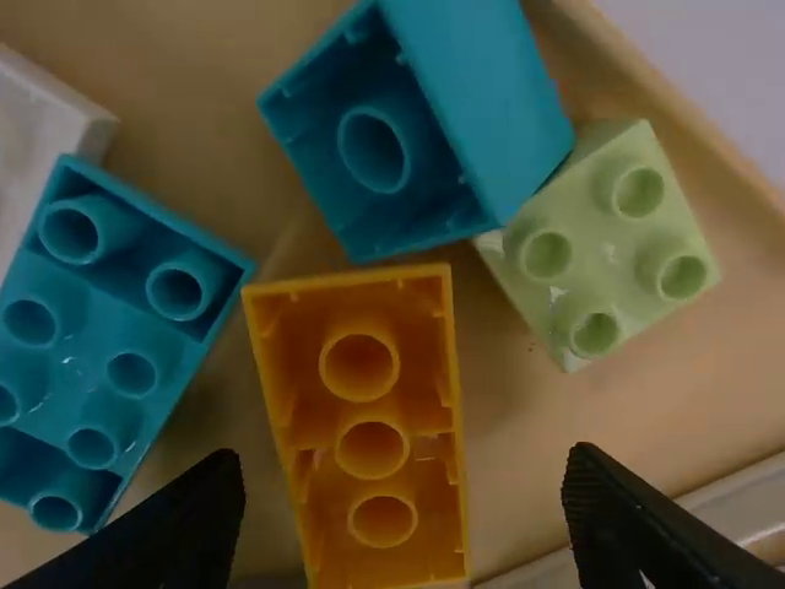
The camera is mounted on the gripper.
Prompt: For the blue block at pixel x=491, y=98, what's the left/right correction for the gripper? I need it in cm. Round it. Format: JSON Positive means right.
Response: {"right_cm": 1}

Prompt: Please give the three-axis offset from the jaws to the pale green block at pixel x=612, y=250. I need it in cm. Round it. Format: JSON Positive means right and up and forward.
Response: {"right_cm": 3, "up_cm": 5, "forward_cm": 0}

Prompt: If I'm looking through this camera, how far away is the orange block at pixel x=429, y=539? I need it in cm. Round it. Format: JSON
Response: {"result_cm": 9}

